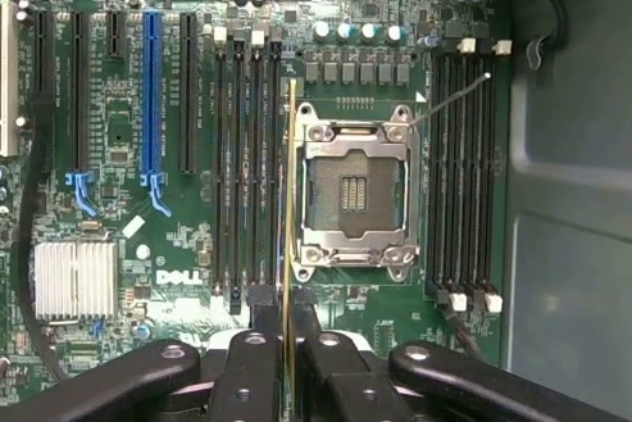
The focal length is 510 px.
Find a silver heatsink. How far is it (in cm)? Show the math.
Pixel: (74, 278)
Edge pixels: (35, 280), (117, 280)
Apparent span = 117 - 35 = 82 px
Actual span ≈ 4.6 cm
Distance = focal length · actual span / apparent span = 510 · 4.6 / 82 = 28.6 cm
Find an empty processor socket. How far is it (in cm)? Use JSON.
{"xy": [353, 189], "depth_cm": 29.1}
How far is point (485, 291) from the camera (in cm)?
28.1
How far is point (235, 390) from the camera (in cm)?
8.7
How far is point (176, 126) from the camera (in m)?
0.29
